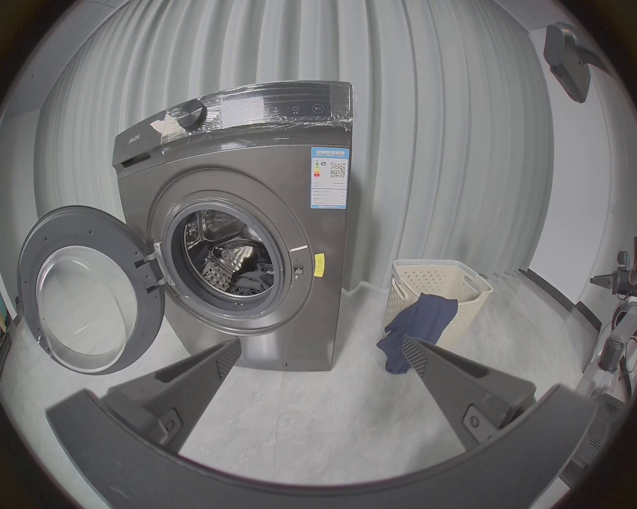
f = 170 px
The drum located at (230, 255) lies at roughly 72.1cm from the camera.
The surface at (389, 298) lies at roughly 69.9cm from the camera.
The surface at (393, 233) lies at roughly 91.1cm from the camera.
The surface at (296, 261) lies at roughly 37.5cm from the camera.
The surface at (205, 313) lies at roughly 45.3cm from the camera.
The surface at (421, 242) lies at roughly 93.1cm from the camera.
